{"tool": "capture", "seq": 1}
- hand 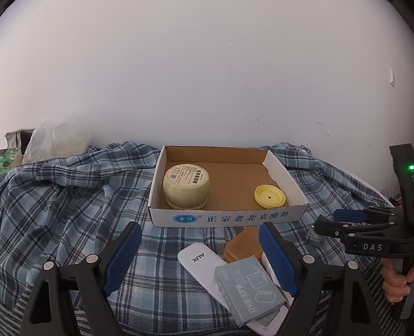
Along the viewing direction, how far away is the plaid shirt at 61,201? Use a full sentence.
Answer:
The range from the camera to the plaid shirt at 61,201 is 0.20m.
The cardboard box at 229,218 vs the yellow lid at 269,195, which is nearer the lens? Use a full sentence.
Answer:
In this photo, of the cardboard box at 229,218 and the yellow lid at 269,195, the one closer to the camera is the cardboard box.
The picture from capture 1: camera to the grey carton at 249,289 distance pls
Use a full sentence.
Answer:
From where the picture was taken, the grey carton at 249,289 is about 0.12m away.
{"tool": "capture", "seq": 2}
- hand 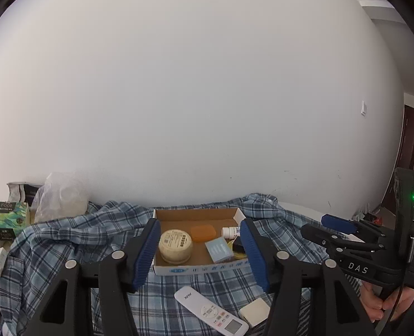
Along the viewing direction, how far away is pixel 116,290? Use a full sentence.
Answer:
The depth of pixel 116,290 is 0.05m.
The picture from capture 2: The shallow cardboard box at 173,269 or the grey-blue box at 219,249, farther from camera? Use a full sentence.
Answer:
Comparing how far the shallow cardboard box at 173,269 and the grey-blue box at 219,249 are from the camera, the farther is the grey-blue box.
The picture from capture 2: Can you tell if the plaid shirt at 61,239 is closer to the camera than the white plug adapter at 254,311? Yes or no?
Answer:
no
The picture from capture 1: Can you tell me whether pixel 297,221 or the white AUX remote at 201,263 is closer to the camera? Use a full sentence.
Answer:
From the camera's viewpoint, the closer of pixel 297,221 and the white AUX remote at 201,263 is the white AUX remote at 201,263.
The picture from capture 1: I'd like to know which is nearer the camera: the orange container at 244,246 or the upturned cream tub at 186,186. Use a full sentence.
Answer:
Of the upturned cream tub at 186,186 and the orange container at 244,246, the one nearer the lens is the orange container.
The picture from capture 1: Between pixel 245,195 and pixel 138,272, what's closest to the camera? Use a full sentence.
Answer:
Between pixel 138,272 and pixel 245,195, the nearer to the camera turns out to be pixel 138,272.
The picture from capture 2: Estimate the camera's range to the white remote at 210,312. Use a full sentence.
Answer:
The camera sees the white remote at 210,312 at a depth of 0.21m.
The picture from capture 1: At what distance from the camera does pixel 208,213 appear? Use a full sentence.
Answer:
The distance between the lens and pixel 208,213 is 0.21m.
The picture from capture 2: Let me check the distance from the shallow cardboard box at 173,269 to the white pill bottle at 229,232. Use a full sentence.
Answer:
From the shallow cardboard box at 173,269 to the white pill bottle at 229,232 it is 0.18m.
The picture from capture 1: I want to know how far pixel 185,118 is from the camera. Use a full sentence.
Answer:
Pixel 185,118 is at a depth of 0.41m.
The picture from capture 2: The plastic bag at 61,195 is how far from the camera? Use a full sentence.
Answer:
The camera sees the plastic bag at 61,195 at a depth of 0.30m.
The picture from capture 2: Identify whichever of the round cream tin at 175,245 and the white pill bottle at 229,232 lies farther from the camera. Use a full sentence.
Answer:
Checking the round cream tin at 175,245 against the white pill bottle at 229,232, the farther from the camera turns out to be the white pill bottle.
